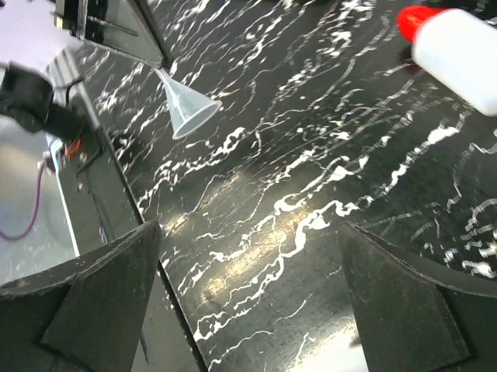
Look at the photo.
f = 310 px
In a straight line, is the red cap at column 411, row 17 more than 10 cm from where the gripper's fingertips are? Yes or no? Yes
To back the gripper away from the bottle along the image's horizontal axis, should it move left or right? Left
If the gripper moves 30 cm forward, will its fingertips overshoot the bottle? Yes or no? Yes
